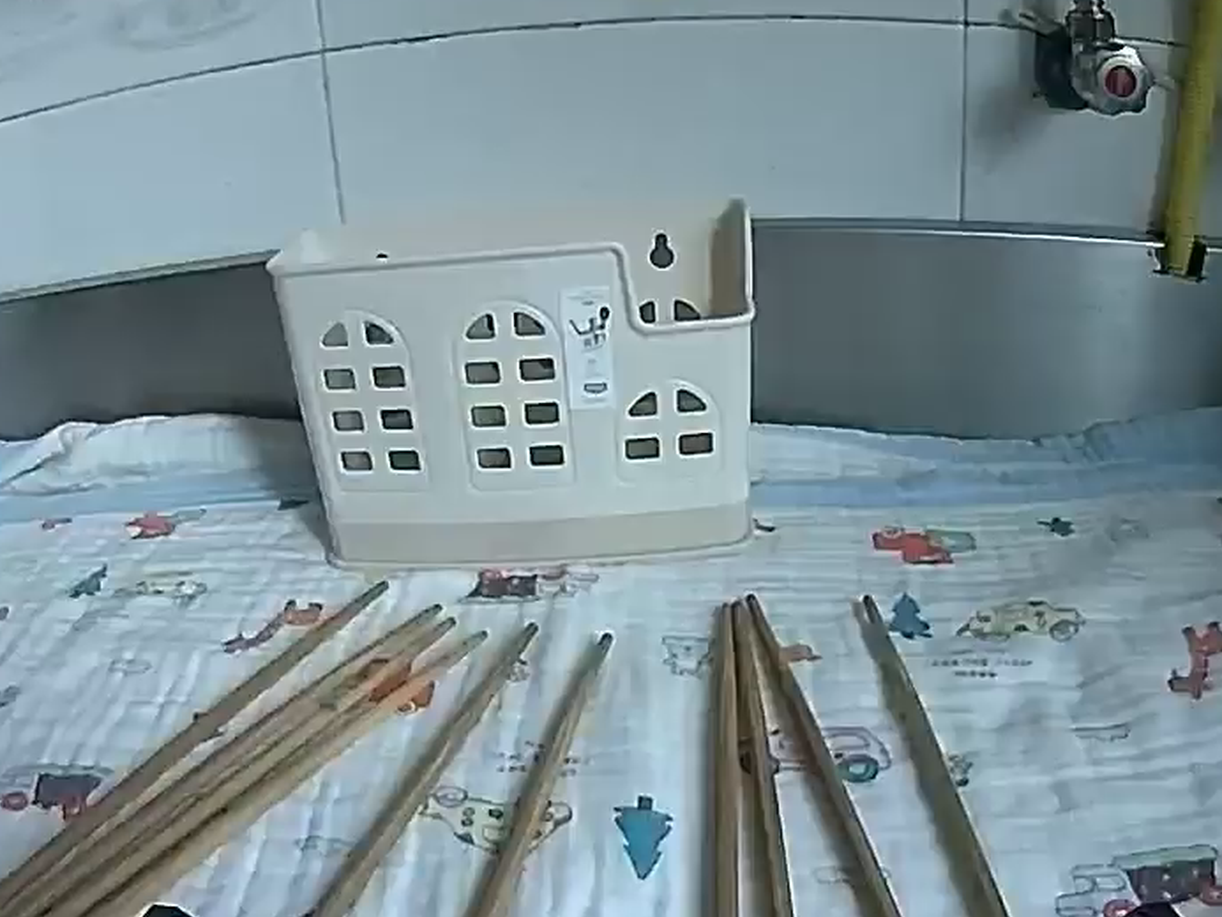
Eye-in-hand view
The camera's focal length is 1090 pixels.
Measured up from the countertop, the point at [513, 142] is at 158 mm.
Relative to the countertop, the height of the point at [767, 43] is 205 mm.
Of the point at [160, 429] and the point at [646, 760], the point at [160, 429] is higher.
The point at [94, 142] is 192 mm above the countertop.
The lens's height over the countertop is 239 mm.
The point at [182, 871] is 0 mm above the countertop.
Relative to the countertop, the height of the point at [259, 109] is 193 mm.
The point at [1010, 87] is 185 mm above the countertop.
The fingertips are 138 mm off the countertop.
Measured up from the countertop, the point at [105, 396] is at 43 mm.
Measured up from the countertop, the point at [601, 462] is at 46 mm.
